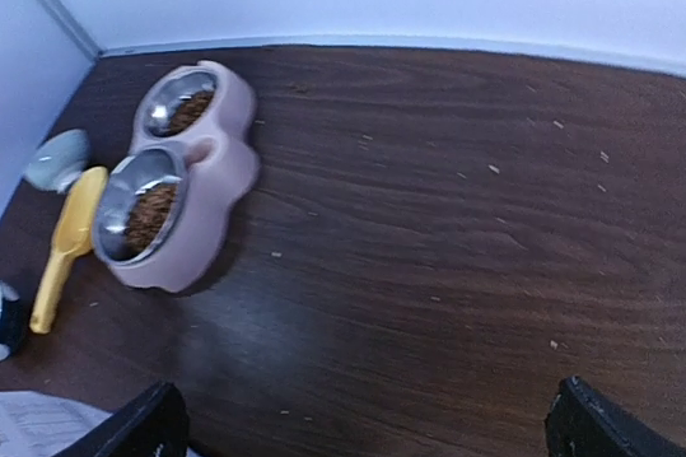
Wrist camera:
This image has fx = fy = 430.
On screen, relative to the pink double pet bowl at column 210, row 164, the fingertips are lower.
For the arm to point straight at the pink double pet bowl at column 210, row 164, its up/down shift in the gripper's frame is 7.0 centimetres down.
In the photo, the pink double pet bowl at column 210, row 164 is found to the left of the gripper.
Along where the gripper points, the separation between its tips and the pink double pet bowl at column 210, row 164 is 33.6 centimetres.
